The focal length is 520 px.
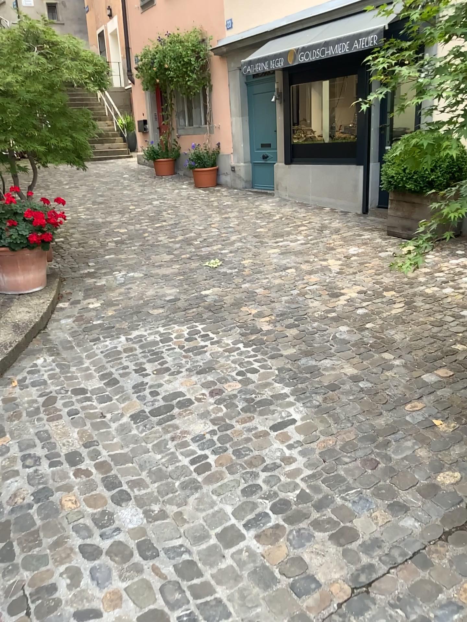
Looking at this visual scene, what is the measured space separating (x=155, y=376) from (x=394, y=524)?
1.68 m

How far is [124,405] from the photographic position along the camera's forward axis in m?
2.91

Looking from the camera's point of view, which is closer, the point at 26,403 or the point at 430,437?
the point at 430,437

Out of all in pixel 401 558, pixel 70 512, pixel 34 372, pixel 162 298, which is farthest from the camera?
pixel 162 298

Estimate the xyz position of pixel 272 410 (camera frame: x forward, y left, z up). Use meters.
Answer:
(2.81, -0.22, -0.58)

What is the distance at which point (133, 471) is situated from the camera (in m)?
2.37

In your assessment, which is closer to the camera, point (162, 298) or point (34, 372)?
point (34, 372)

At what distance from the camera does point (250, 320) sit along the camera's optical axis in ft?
13.0

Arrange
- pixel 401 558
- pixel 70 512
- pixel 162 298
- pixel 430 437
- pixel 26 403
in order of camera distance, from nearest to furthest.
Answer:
1. pixel 401 558
2. pixel 70 512
3. pixel 430 437
4. pixel 26 403
5. pixel 162 298

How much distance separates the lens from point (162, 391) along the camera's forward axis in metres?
3.05

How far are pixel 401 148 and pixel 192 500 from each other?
1.65 m

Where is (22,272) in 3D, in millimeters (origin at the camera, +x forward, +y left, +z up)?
(4426, 1798, 274)

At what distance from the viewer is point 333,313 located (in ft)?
13.2

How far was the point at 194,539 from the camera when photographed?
6.55ft

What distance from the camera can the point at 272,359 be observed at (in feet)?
11.0

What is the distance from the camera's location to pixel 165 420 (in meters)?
2.77

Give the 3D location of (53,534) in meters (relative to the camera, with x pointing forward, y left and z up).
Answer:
(2.01, 0.69, -0.89)

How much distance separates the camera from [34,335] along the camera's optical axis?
12.5ft

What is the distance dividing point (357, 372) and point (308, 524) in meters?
1.29

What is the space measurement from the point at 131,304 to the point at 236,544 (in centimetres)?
276

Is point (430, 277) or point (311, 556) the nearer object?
point (311, 556)

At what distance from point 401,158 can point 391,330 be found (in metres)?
1.93

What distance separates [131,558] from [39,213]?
10.8 ft
